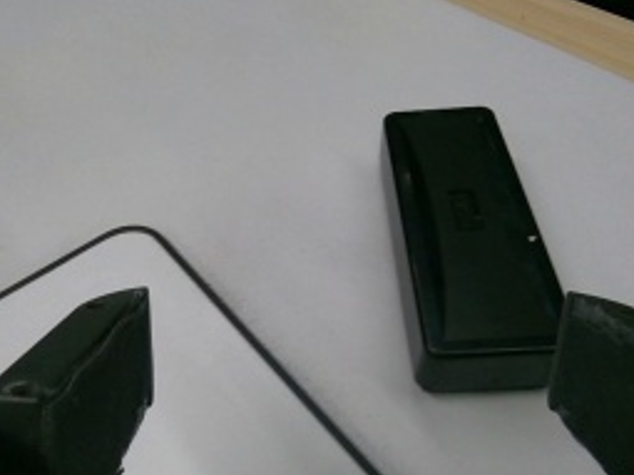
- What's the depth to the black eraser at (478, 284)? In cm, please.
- ~18.3 centimeters
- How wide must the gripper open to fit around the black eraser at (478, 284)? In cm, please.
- ~5.2 centimeters
